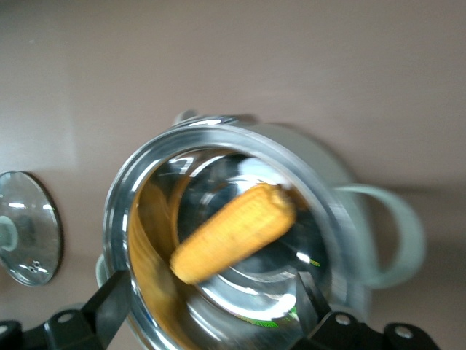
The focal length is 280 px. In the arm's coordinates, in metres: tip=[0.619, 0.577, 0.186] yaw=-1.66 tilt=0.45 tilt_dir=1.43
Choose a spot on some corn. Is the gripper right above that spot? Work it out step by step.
Corn: at (259, 215)
Where the gripper would land: (264, 238)
Offset right in the picture ≈ -0.002 m
Offset up in the picture ≈ 0.020 m
Picture right, in the arm's axes = (cos(yaw), sin(yaw)) = (cos(-1.66), sin(-1.66)) = (-0.089, -0.996)
Picture up, in the arm's axes = (-sin(yaw), cos(yaw)) = (0.996, -0.089)
Move = offset right × picture right + offset up × picture up = -0.002 × (-0.089, -0.996) + 0.020 × (0.996, -0.089) = (0.020, 0.000) m
Target = tip + move = (0.619, 0.577) + (0.020, 0.000) = (0.639, 0.577) m
Length of the move = √(0.020² + 0.000²) = 0.02000 m
Lined up (within 0.02 m)? 0.02000 ≥ 0.02, so no
